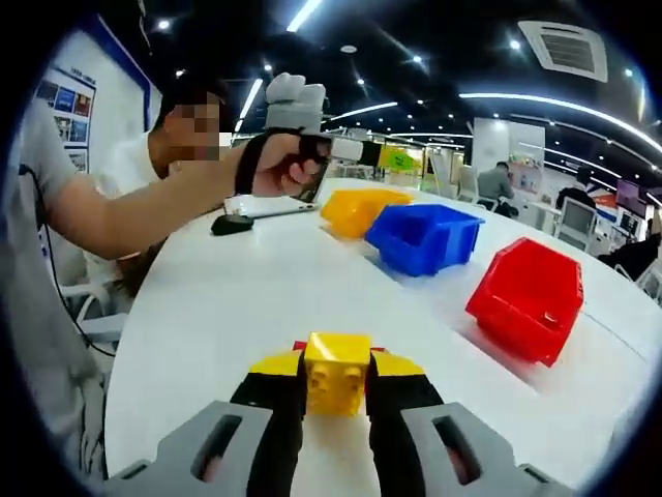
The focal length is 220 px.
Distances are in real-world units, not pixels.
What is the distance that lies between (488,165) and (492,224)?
409.6 centimetres

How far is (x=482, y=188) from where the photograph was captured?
219.8 cm

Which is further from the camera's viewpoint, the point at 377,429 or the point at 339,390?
the point at 339,390

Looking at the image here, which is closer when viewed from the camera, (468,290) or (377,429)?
(377,429)

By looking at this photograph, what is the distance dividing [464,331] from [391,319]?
0.271 ft

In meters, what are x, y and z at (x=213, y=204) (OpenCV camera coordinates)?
(-0.163, -0.062, 0.256)

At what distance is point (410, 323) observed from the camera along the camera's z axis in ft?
0.678

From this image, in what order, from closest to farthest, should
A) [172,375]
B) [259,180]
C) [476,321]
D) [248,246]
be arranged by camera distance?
[172,375] < [476,321] < [259,180] < [248,246]

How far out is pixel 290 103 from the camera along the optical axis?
21.4 centimetres

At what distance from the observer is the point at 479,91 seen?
237.4 cm

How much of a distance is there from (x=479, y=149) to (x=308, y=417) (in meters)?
5.106

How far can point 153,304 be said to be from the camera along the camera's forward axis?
199 mm

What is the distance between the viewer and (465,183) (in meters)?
2.429

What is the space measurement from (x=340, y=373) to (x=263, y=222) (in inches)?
18.88

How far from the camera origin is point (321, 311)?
22.5 centimetres

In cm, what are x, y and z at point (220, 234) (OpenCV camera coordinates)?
(-24.9, -3.5, 43.1)

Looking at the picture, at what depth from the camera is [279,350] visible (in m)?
0.171

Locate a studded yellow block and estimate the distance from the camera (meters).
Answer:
(336, 375), 0.092 meters
